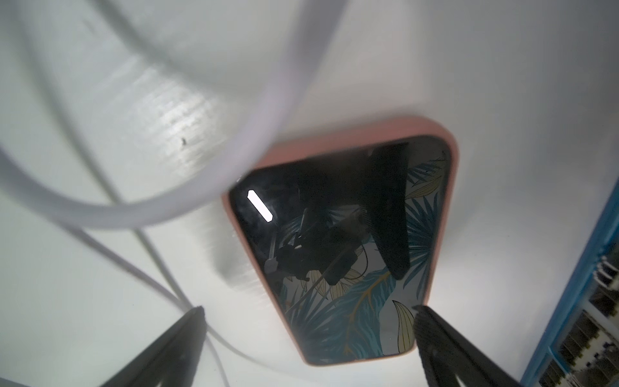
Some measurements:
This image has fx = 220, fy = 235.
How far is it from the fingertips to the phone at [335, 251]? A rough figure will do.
Approximately 0.03 metres.
